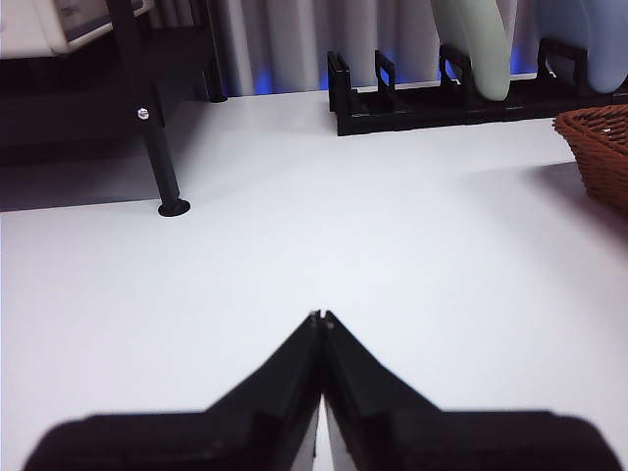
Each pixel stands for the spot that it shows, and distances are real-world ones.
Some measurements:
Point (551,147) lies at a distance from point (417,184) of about 17.9 centimeters.
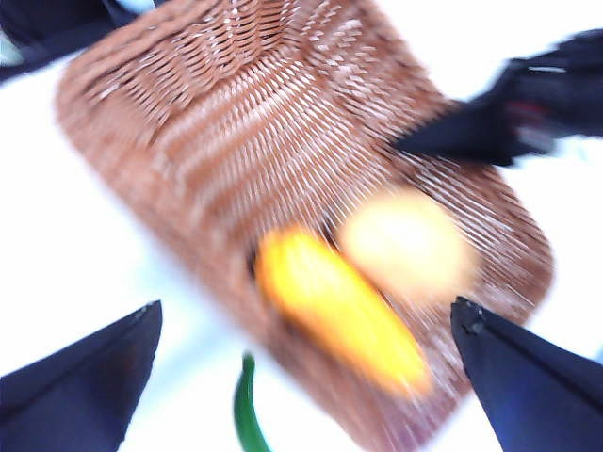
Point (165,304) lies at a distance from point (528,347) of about 33.0 centimeters.
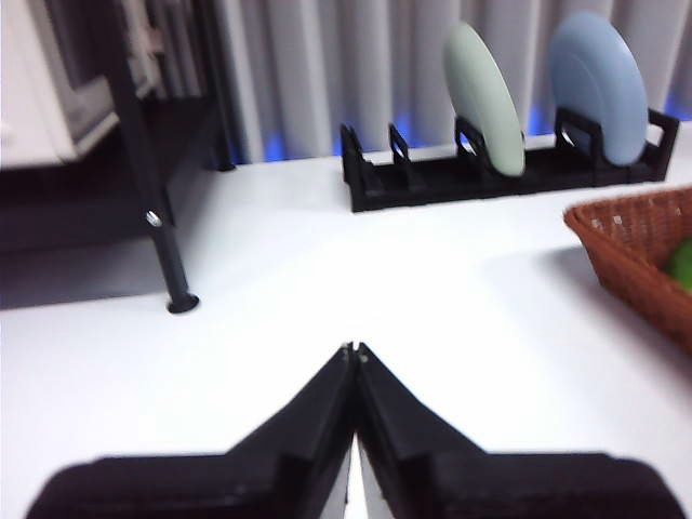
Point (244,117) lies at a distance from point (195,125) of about 18.4 centimeters.
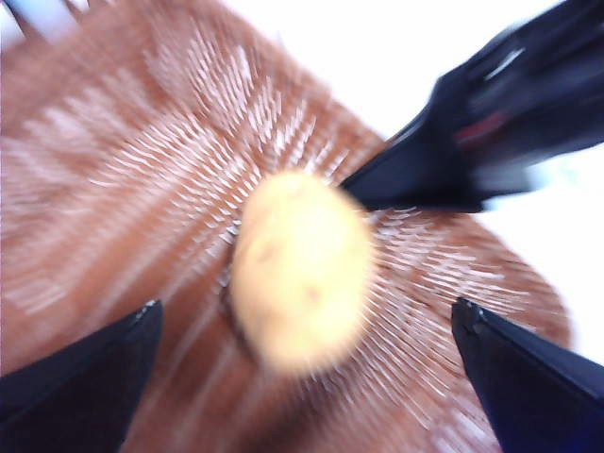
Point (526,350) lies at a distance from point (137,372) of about 7.7 centimeters.
